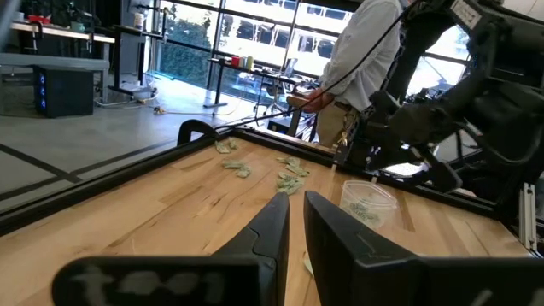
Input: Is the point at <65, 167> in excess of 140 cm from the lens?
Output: Yes.
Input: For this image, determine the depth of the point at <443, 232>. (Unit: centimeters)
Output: Roughly 53.9 cm.
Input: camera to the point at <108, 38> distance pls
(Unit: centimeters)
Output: Roughly 353.3 cm.
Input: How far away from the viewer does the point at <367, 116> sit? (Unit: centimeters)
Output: Roughly 68.1 cm.
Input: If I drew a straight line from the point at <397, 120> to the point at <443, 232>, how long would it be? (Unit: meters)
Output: Roughly 0.306 m.
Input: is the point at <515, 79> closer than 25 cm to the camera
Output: No.
